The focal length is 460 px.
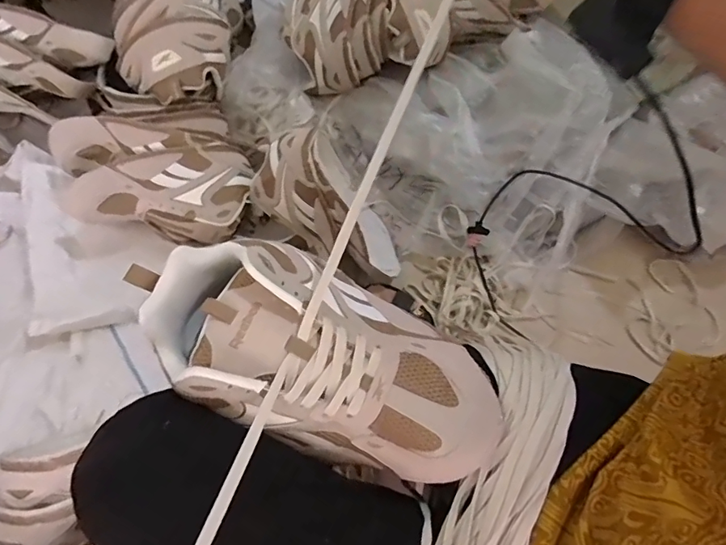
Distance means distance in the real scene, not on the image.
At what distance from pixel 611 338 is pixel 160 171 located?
0.733 metres

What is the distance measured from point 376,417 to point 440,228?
0.468 metres

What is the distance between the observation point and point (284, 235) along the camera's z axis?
2.507 ft

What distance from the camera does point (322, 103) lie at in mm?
781

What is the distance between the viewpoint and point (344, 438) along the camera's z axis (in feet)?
1.120

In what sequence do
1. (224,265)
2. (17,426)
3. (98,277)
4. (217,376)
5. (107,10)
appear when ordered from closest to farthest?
(217,376) → (224,265) → (17,426) → (98,277) → (107,10)

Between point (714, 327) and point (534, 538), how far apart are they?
24.05 inches

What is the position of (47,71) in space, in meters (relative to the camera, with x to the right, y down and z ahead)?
(-0.464, -0.295, 0.678)

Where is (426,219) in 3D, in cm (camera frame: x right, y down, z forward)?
(10.5, -8.7, 76.1)

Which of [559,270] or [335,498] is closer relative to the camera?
[335,498]

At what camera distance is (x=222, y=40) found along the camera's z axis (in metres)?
0.682

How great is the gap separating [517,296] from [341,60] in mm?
473

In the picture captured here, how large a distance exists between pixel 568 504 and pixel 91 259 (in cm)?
69.2

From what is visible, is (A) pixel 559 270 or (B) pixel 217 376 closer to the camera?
(B) pixel 217 376

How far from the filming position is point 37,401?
0.600 m

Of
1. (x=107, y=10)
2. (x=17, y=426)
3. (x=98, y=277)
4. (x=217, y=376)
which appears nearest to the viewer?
(x=217, y=376)

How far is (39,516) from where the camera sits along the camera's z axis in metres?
0.449

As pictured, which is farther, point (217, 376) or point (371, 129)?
point (371, 129)

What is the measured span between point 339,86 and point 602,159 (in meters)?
0.430

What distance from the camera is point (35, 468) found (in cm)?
45.9

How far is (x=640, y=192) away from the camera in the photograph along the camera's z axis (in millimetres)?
693

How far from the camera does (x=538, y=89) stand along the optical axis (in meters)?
0.699

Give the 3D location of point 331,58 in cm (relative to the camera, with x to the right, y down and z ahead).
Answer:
(-4.9, -33.5, 72.3)
